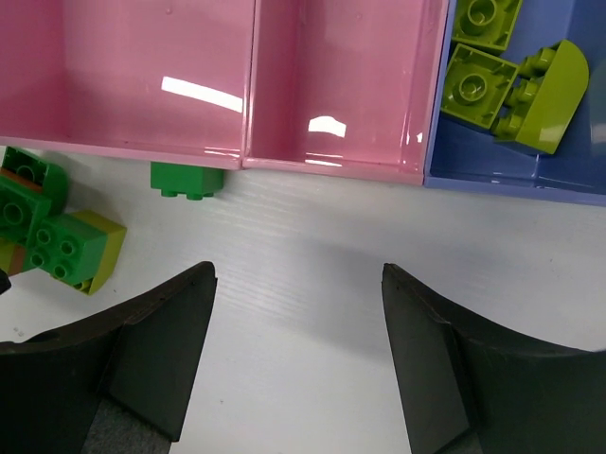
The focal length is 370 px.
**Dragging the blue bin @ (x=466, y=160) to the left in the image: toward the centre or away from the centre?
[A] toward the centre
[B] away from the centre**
A

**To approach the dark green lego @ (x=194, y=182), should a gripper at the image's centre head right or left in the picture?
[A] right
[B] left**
B

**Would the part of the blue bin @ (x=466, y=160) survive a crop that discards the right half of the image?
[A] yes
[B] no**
B

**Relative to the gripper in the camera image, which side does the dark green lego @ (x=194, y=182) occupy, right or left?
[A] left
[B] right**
A

